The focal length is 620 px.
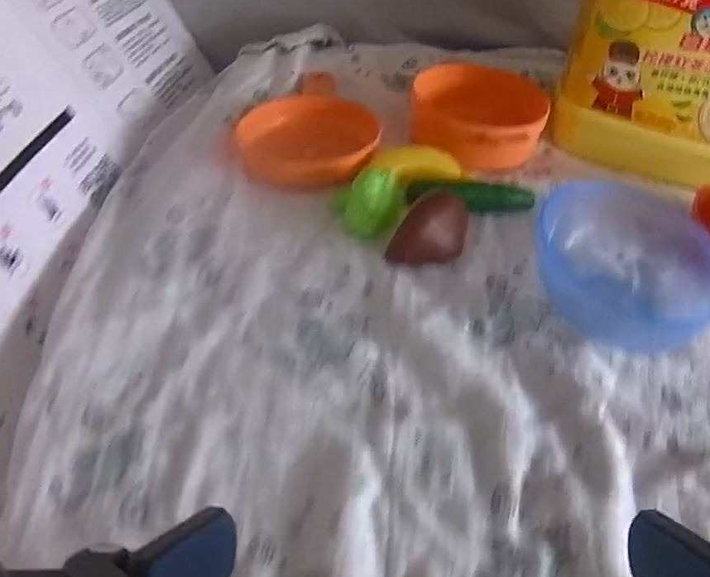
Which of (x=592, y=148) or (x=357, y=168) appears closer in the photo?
(x=357, y=168)

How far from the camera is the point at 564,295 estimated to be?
10.39 inches

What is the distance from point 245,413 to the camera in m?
0.269

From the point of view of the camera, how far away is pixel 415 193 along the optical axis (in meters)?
0.352

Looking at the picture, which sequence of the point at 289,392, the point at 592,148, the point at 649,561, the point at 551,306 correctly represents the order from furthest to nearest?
the point at 592,148, the point at 551,306, the point at 289,392, the point at 649,561

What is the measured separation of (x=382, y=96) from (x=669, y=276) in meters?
0.240

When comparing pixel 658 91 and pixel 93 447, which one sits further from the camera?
pixel 658 91

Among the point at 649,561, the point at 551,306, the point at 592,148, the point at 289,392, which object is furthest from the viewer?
the point at 592,148

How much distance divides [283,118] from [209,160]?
60mm

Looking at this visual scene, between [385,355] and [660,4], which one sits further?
[660,4]

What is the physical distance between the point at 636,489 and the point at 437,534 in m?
0.092

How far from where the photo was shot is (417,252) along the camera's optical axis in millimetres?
323

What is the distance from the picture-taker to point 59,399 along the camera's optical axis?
0.273 meters

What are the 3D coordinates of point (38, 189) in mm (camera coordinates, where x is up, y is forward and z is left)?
(68, 360, 206)

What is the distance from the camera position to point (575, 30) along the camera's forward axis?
1.194 ft

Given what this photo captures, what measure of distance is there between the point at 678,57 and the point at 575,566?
30.8 cm

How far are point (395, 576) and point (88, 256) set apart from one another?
9.96 inches

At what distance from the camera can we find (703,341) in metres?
0.293

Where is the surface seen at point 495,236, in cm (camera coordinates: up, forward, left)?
(3.1, 34.6, -8.0)

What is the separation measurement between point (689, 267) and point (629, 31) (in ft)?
0.512

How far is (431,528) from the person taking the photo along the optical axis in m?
0.230

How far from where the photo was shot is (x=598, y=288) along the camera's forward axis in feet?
1.040

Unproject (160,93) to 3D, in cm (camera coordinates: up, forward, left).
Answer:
(17.2, 50.2, 17.2)
